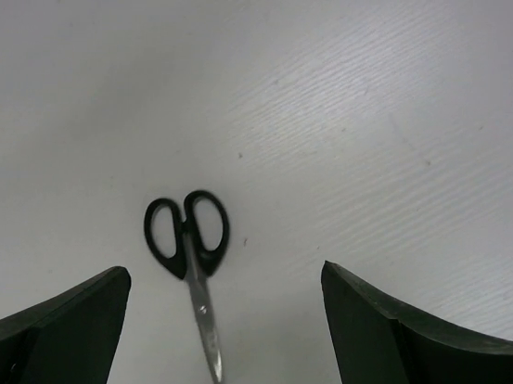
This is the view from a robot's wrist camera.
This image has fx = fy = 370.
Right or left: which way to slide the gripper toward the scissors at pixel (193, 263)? left
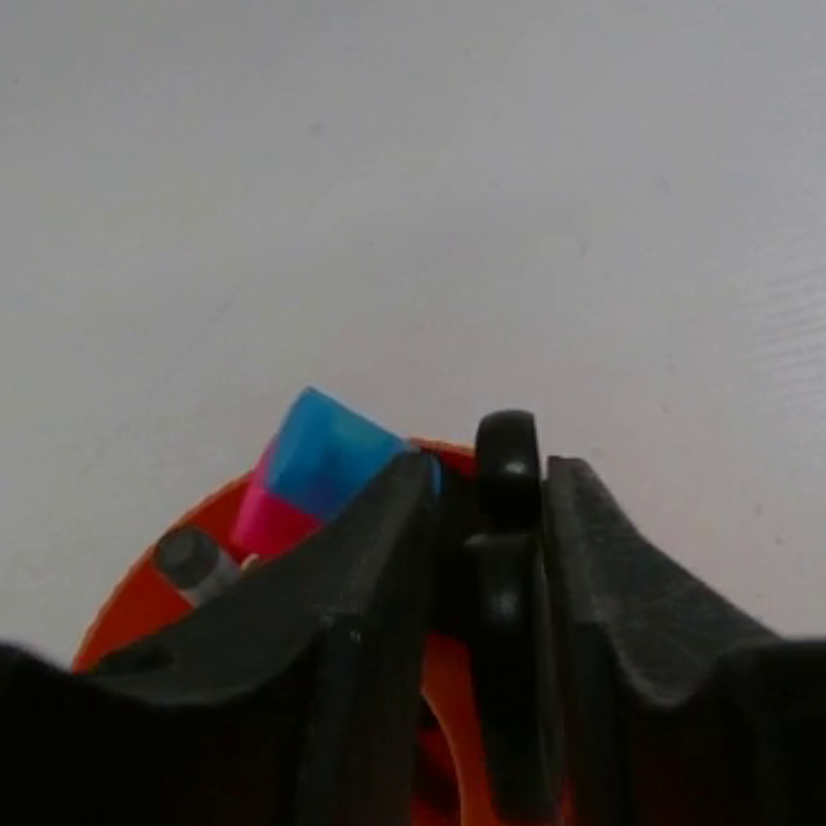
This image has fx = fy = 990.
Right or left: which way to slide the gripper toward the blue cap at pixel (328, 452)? left
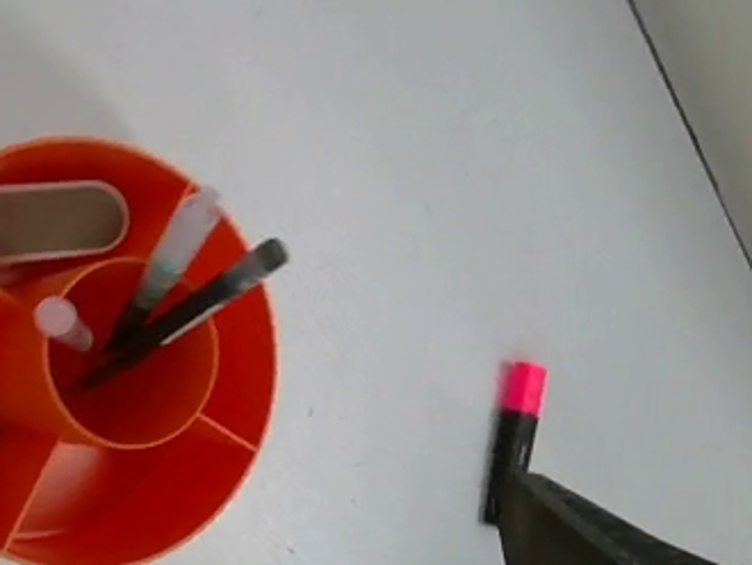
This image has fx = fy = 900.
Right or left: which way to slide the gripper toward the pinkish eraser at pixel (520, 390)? right
